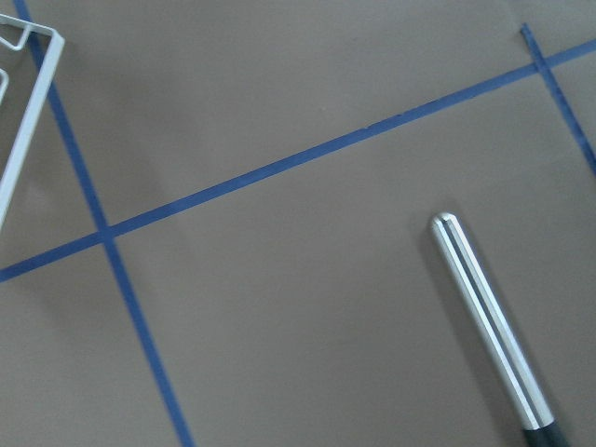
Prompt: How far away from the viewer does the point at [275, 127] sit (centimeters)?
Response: About 36.4 cm.

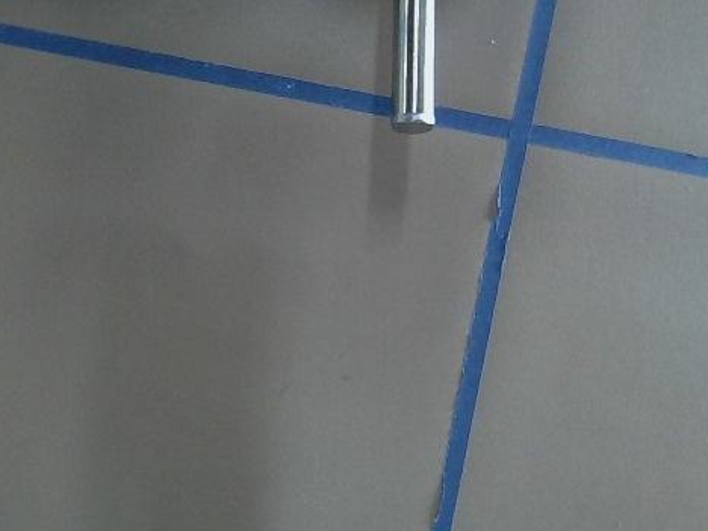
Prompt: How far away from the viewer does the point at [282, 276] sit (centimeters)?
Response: About 35.3 cm.

